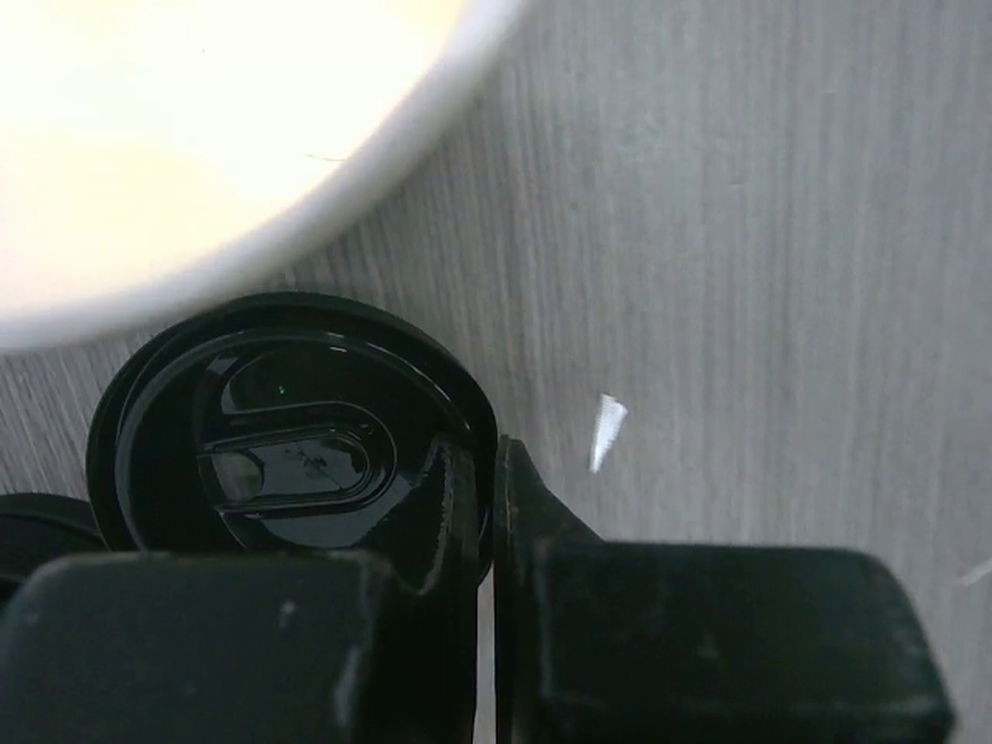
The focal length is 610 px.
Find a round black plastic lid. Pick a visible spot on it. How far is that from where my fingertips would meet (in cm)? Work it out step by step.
Where the fingertips would meet: at (483, 450), depth ≈ 14.9 cm
Round black plastic lid: at (273, 425), depth ≈ 14.5 cm
Forward = object depth - fingertip depth = 14.5 - 14.9 = -0.4 cm
Right of the fingertips ≈ -5.0 cm
Down from the fingertips ≈ -0.6 cm
Distance = sqrt(forward^2 + right^2 + down^2) = sqrt((-0.4)^2 + (-5.0)^2 + (-0.6)^2) = 5.1 cm
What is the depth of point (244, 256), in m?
0.145
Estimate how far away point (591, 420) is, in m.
0.156
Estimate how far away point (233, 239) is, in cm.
14.4
